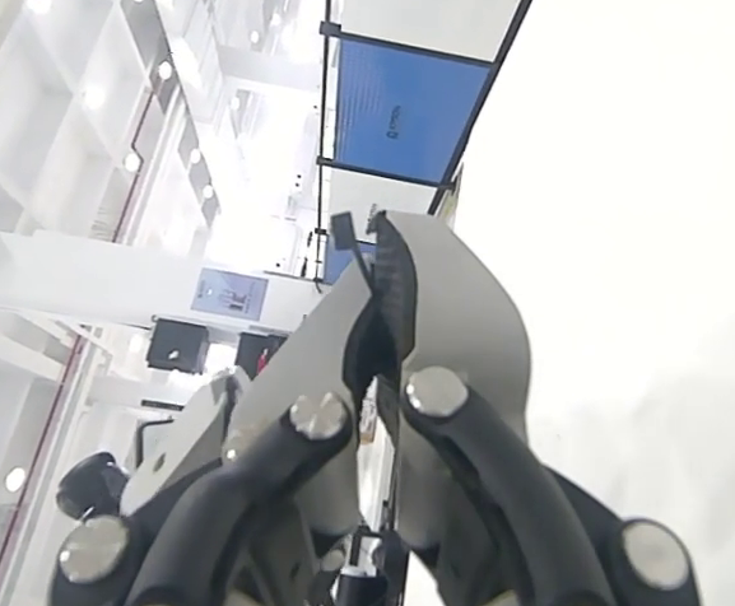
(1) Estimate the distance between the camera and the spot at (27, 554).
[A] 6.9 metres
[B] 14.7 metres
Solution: A
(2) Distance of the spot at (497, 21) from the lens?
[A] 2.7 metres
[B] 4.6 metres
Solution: A
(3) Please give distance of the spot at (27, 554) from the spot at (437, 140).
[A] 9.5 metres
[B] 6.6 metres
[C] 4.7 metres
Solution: B
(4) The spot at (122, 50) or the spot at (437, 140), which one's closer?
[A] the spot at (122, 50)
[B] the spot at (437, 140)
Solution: B
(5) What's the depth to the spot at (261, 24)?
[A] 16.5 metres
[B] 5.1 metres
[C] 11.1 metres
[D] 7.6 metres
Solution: D
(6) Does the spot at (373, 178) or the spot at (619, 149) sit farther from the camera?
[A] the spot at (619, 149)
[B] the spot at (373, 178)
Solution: B
